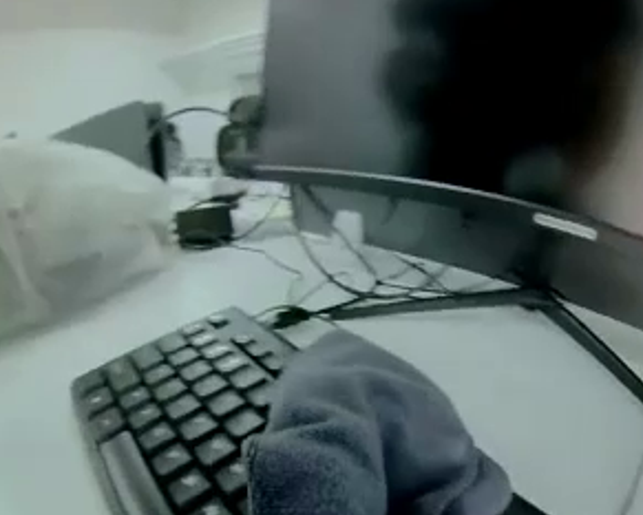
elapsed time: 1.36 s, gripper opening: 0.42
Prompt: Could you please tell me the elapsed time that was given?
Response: 1.36 s

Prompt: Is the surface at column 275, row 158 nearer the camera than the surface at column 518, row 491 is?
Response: no

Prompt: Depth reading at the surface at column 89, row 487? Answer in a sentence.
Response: In this image, the depth of the surface at column 89, row 487 is roughly 12.6 cm.

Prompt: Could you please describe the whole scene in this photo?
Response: A black keyboard is partly covered by a bunched blue-grey cloth, with a dark curved screen standing behind it. Loose cables and a small dark box lie further back, and a pale, translucent bag-like item is on the left. The picture is rather blurry.

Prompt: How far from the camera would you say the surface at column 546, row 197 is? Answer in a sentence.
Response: Looking through the camera, the surface at column 546, row 197 is about 22.9 cm away.

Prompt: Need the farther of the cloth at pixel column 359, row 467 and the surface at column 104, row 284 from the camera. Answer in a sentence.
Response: Comparing the surface at column 104, row 284 and the cloth at pixel column 359, row 467, the more distant object is the surface at column 104, row 284.

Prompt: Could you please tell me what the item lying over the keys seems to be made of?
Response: Soft, fuzzy fabric

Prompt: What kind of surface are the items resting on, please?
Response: They are resting on a white, desk-like surface.

